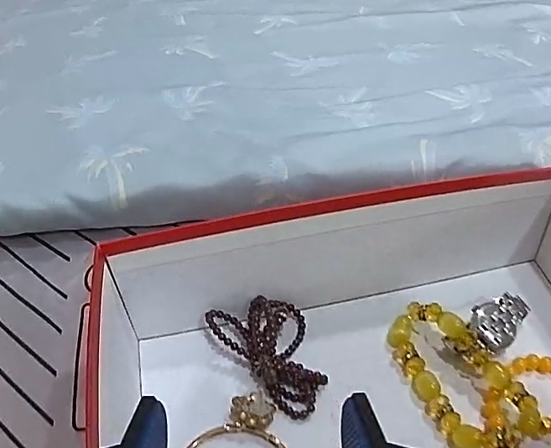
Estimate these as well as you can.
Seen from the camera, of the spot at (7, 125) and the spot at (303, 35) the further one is the spot at (303, 35).
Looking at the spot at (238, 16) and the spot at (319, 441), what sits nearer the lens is the spot at (319, 441).
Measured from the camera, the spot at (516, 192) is 9.1 inches away.
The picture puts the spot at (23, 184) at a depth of 11.0 inches.
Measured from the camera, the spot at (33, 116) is 13.3 inches away.
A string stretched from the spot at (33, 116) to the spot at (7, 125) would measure 0.8 inches.
